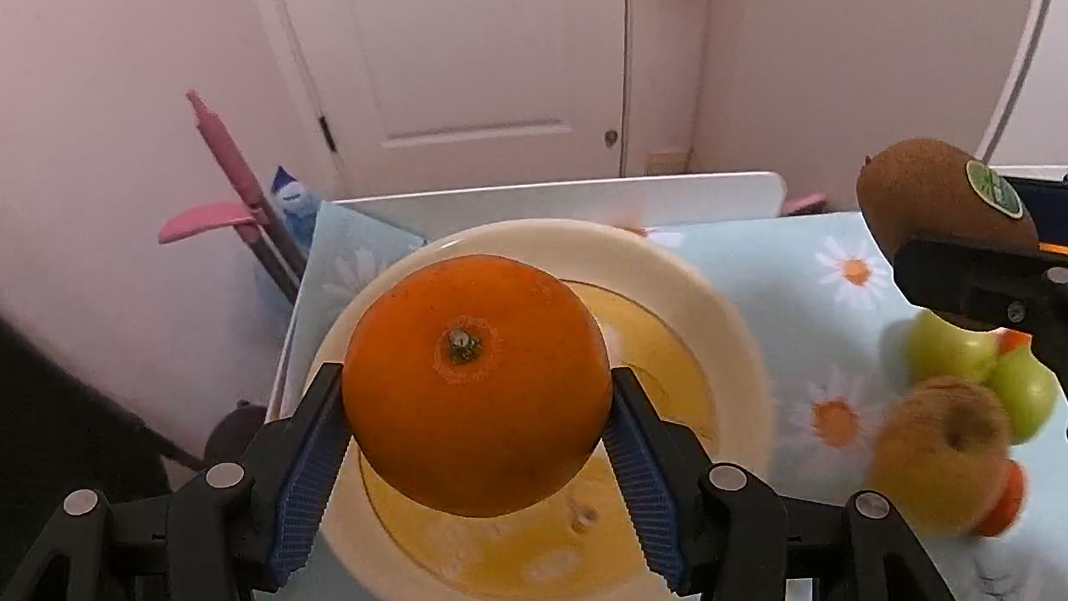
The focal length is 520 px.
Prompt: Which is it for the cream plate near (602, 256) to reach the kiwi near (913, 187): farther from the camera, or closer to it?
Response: Closer

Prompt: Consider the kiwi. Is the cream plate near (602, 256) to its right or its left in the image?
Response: Left

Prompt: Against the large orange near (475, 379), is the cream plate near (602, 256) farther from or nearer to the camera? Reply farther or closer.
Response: Farther

